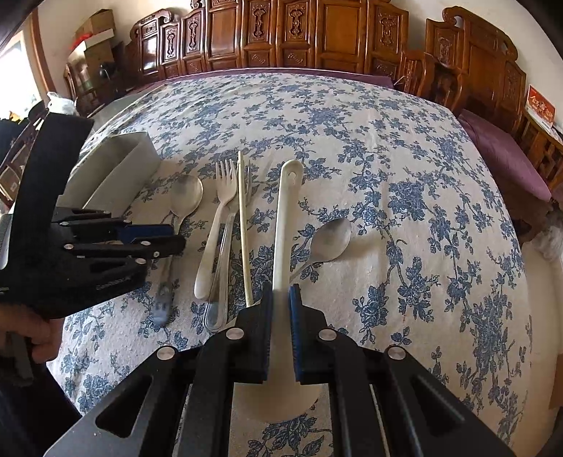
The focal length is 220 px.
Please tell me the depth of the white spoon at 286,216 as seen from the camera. 14.4 cm
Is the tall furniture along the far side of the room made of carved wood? Yes, it is made of carved wood.
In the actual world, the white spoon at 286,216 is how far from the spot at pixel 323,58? 121.5 cm
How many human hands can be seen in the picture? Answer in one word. One
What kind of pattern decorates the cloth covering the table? Blue floral and leafy print
